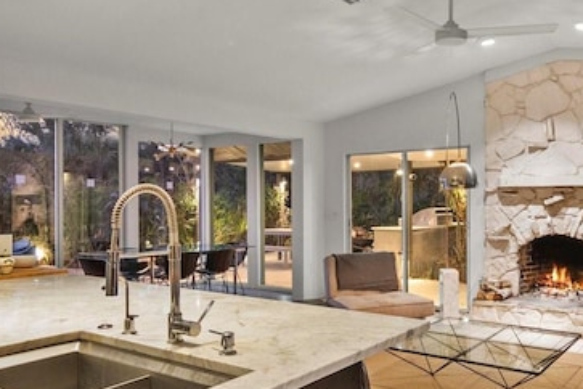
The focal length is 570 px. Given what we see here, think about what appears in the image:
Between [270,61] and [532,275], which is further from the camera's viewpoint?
[532,275]

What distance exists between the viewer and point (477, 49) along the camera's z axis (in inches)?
225

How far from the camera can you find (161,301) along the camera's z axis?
243 centimetres

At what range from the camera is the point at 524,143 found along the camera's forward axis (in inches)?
245

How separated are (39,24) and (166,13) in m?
0.88

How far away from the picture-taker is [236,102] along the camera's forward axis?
660cm

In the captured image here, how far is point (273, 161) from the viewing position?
8.65 meters

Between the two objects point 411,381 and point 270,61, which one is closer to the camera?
point 411,381

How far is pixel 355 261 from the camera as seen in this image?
6067 millimetres

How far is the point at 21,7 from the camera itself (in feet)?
13.1

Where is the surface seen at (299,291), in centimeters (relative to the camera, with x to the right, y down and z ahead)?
(13, 133, 793)

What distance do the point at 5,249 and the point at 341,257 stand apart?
3266 millimetres

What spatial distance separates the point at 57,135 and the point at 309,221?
11.1ft

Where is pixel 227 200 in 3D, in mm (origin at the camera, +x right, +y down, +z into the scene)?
(-980, 84, 9262)

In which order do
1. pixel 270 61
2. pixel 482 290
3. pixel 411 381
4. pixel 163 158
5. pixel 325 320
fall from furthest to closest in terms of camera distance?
pixel 163 158, pixel 482 290, pixel 270 61, pixel 411 381, pixel 325 320

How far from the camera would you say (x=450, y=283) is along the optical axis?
17.2 ft

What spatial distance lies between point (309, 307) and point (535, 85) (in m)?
4.99

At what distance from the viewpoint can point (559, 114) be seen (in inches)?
236

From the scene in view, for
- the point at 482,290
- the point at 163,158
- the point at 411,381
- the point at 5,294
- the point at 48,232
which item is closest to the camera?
the point at 5,294

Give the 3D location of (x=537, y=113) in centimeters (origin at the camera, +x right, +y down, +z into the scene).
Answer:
(277, -92, 614)

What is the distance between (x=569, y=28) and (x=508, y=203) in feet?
6.96

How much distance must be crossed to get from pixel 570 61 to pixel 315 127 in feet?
11.4

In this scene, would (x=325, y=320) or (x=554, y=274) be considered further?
(x=554, y=274)
